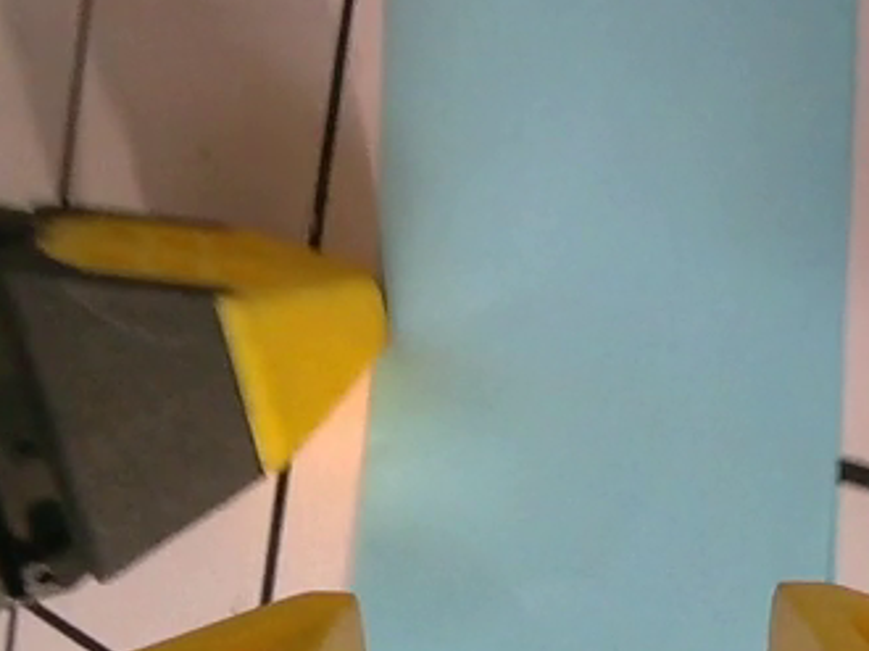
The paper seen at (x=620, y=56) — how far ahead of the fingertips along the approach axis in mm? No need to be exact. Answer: 113mm
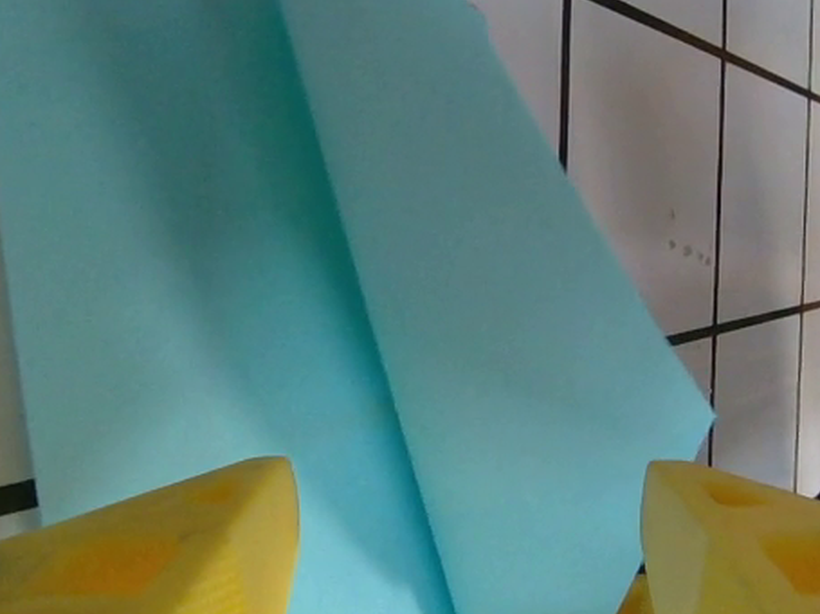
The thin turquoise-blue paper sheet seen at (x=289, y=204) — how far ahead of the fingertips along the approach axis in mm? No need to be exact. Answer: 45mm
